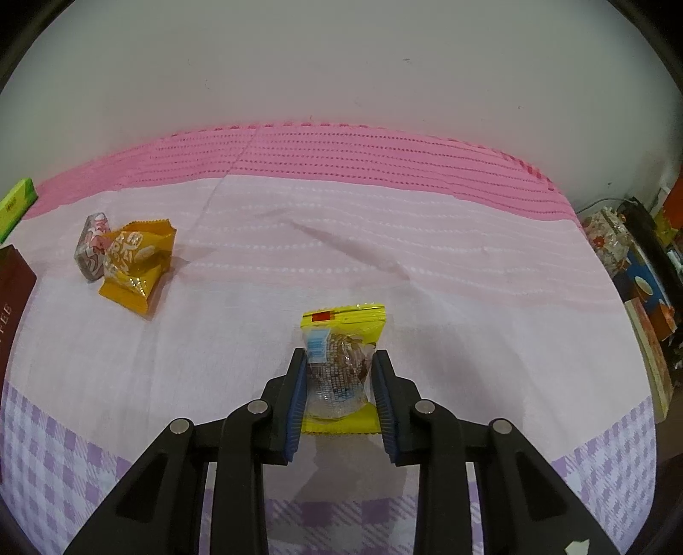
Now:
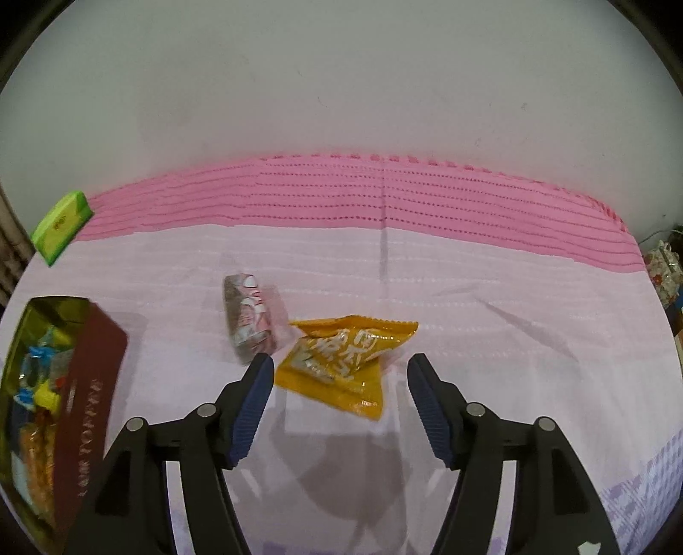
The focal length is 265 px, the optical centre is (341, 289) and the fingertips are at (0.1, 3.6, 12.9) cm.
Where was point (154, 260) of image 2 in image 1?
[65, 223]
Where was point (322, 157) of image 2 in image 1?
[207, 131]
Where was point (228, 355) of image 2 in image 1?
[84, 279]
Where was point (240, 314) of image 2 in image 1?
[84, 238]
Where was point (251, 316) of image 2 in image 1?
[89, 238]
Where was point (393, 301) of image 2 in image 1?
[200, 227]
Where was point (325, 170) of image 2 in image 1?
[204, 141]
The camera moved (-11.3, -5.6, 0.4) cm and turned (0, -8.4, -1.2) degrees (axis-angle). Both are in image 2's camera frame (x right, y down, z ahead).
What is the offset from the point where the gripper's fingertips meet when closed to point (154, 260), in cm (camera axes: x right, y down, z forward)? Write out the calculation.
In image 1: (65, 223)
Lens distortion: too large to triangulate
Estimated depth ≈ 21.2 cm
Right of the camera ≈ -18.5 cm
Down from the camera ≈ -2.9 cm
From the fingertips = (right, down, depth) − fingertips = (-18.5, -2.9, 21.2) − (0.1, 3.6, 12.9) = (-18.6, -6.5, 8.3) cm
Between the fingers? no
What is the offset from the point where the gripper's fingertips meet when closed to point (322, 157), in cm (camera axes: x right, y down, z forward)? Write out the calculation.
In image 1: (207, 131)
Lens distortion: too large to triangulate
Estimated depth ≈ 29.9 cm
Right of the camera ≈ -2.4 cm
Down from the camera ≈ -16.3 cm
From the fingertips = (right, down, depth) − fingertips = (-2.4, -16.3, 29.9) − (0.1, 3.6, 12.9) = (-2.5, -19.9, 17.0) cm
Between the fingers? no
